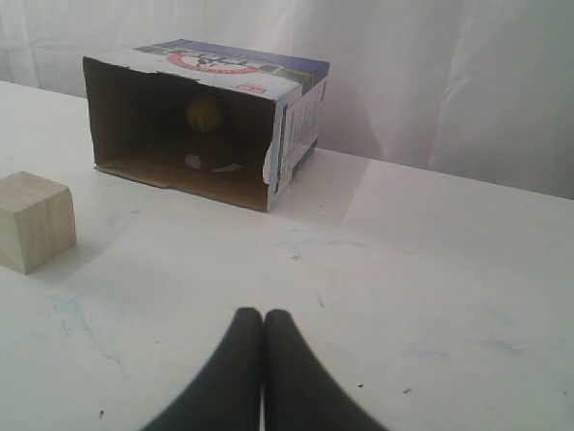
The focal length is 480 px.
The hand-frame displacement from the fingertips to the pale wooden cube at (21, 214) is 197mm to the left, 70mm down and 279mm forward.
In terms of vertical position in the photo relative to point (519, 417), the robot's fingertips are further up.
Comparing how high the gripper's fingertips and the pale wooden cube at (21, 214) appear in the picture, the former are lower.
